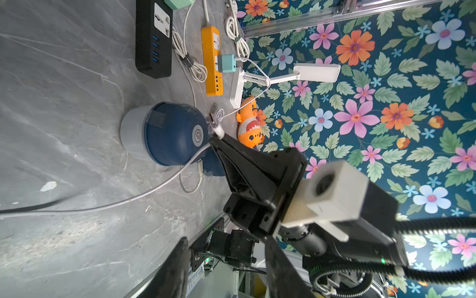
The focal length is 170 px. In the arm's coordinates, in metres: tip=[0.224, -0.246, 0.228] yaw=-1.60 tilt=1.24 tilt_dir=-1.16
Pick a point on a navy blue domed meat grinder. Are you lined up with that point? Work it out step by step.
Navy blue domed meat grinder: pixel (165, 131)
Where the gripper would land if lowered straight down: (36, 198)
Gap right in the image ≈ 0.081 m
Gap up in the image ≈ 0.066 m
Image right, in the arm's axes = (cos(yaw), sin(yaw)) = (cos(-1.60), sin(-1.60)) = (-0.029, -1.000)
Image up, in the arm's axes = (-sin(yaw), cos(yaw)) = (1.000, -0.029)
Move = gap right × image right + gap up × image up = 0.081 × (-0.029, -1.000) + 0.066 × (1.000, -0.029) = (0.064, -0.083) m
Target = tip + move = (0.224, -0.246) + (0.064, -0.083) = (0.288, -0.329) m
Length of the move = √(0.064² + (-0.083)²) = 0.105 m
Lined up (within 0.02 m)? 0.105 ≥ 0.02, so no
